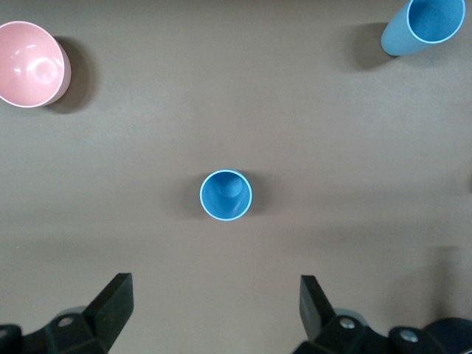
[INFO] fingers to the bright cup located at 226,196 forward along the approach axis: 37.5 cm.
